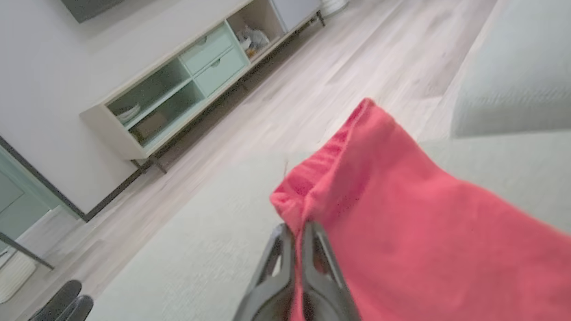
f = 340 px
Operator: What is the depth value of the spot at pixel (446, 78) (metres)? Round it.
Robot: 1.26 metres
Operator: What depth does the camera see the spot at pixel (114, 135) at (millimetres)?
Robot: 1943 millimetres
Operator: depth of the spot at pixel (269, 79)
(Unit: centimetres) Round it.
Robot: 253 centimetres
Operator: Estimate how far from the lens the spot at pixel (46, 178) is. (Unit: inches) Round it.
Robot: 73 inches
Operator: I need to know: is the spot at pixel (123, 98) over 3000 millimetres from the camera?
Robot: no
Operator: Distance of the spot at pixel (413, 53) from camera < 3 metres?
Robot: yes
